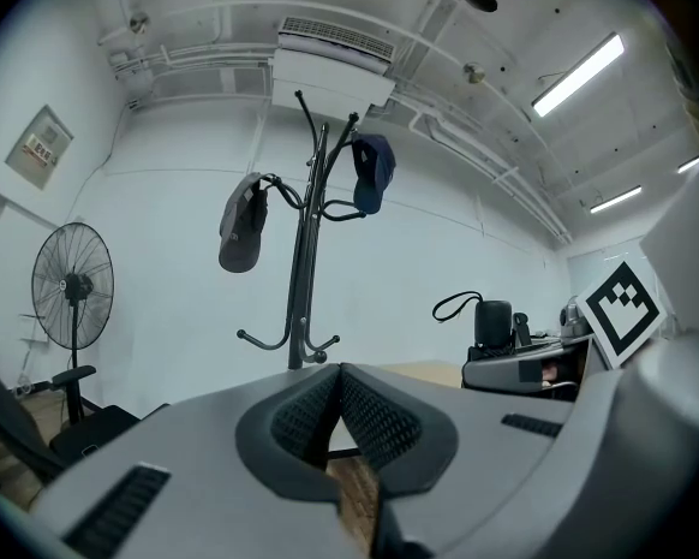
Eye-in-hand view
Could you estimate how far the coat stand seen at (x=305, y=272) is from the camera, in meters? 0.417 meters
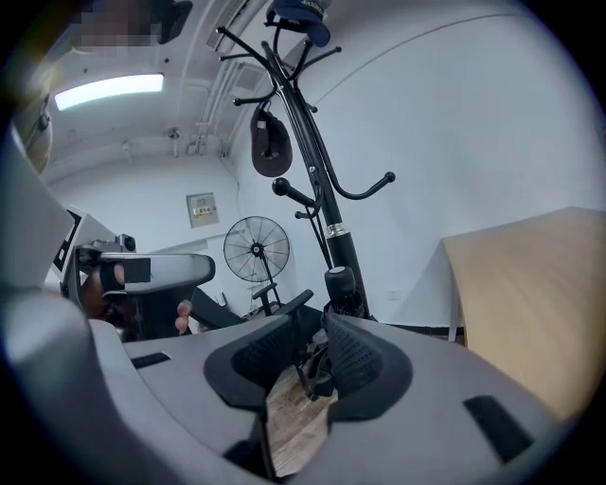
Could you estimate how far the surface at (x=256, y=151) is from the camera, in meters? 0.428 meters
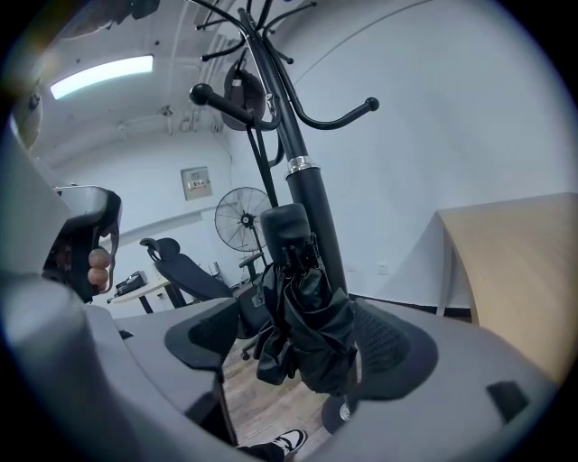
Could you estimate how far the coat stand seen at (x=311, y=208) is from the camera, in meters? 0.174 meters
